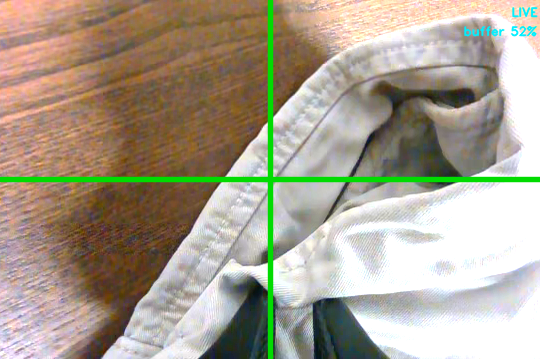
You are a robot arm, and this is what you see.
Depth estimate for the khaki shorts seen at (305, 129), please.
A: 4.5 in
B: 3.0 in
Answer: A
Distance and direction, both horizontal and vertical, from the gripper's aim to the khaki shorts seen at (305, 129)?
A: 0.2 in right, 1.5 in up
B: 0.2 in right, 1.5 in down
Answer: A
